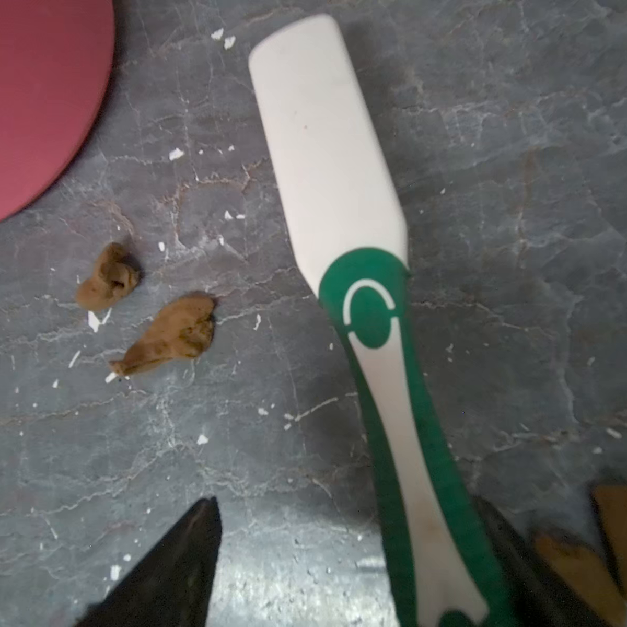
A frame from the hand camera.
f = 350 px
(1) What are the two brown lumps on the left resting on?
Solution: They are resting on the grey, marble-patterned surface.
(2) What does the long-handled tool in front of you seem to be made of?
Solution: It seems to be made of plastic.
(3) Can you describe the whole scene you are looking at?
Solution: I see a grey, marble-patterned surface scattered with small white flecks. A green and white handled tool lies across it, with two small brown lumps to its left and more brown pieces at the lower right. Part of a rounded red object shows in the top left corner, and dark gripper fingers show at the bottom.
(4) find the forward offset of the green-and-white brush located at x=340, y=178 from the fingertips along the tool axis
Reply in plain English.
Solution: Still 5.7 cm.
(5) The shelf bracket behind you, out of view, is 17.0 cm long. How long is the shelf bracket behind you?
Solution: The shelf bracket is 17.0 cm long.
